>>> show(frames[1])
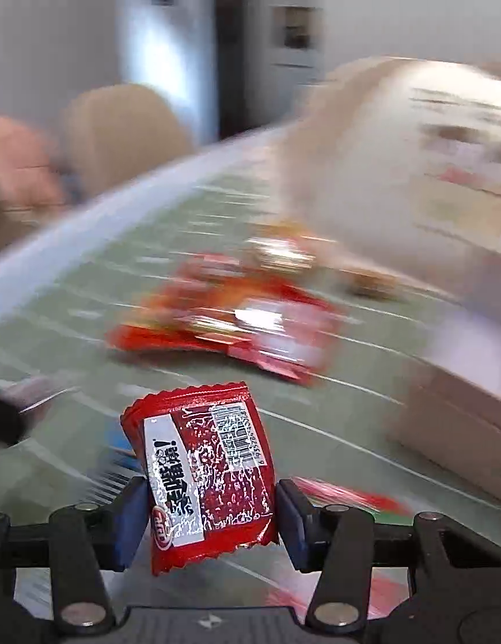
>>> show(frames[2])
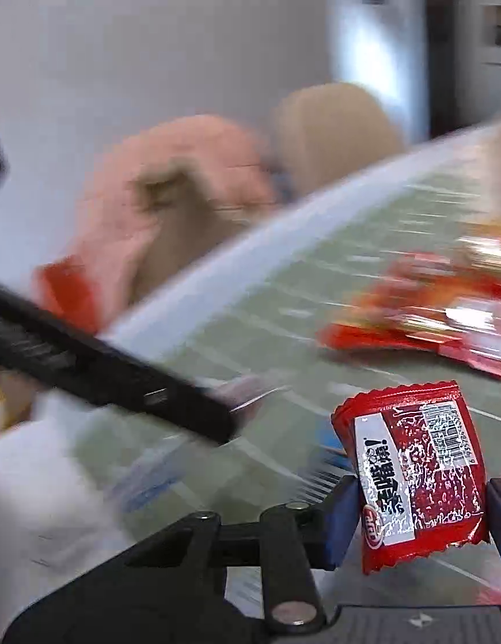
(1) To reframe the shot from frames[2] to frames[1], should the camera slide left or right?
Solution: right
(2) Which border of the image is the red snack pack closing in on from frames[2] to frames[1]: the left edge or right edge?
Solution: left edge
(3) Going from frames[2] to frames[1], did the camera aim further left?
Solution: no
